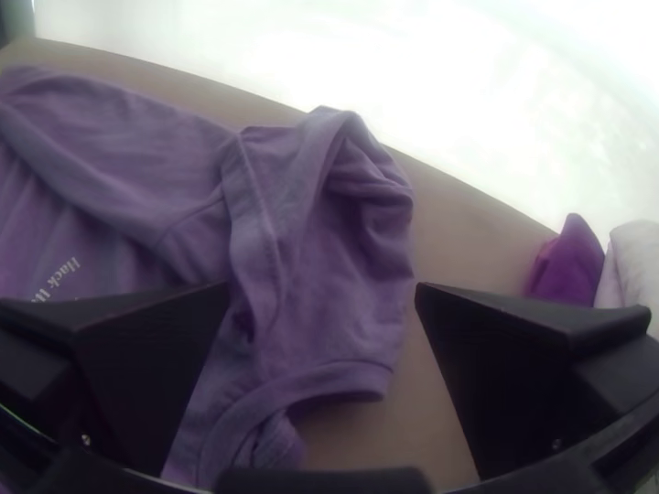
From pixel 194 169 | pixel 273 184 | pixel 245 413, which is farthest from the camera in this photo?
pixel 194 169

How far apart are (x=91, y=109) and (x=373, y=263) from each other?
295 millimetres

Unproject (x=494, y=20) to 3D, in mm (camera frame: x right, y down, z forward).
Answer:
(228, -296, 297)

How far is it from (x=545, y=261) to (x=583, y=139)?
29.2 centimetres

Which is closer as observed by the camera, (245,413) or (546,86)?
(245,413)

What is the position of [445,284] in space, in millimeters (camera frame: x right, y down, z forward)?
(78, 26, 203)

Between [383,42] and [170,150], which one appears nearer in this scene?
[170,150]

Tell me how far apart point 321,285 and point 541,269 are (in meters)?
0.17

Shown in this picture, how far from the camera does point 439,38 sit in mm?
332

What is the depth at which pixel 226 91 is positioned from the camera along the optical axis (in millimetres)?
265

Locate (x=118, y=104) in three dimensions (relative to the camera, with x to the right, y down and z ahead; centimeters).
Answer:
(-20.4, -13.0, 22.9)

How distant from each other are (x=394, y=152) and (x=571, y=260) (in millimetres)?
175

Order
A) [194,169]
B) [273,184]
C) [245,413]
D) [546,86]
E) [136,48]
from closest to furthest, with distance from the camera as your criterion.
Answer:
1. [245,413]
2. [273,184]
3. [194,169]
4. [546,86]
5. [136,48]

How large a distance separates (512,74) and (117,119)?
0.47m

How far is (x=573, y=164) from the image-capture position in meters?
0.36

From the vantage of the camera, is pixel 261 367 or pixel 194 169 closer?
pixel 261 367

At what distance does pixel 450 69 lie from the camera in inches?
13.76

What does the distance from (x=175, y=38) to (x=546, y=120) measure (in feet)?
2.00

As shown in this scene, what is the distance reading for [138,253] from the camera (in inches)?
6.40

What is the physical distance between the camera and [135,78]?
0.25 metres

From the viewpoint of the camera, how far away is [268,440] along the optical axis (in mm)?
113

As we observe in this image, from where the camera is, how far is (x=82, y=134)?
0.20 meters

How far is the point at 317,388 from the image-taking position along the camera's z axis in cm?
12.8
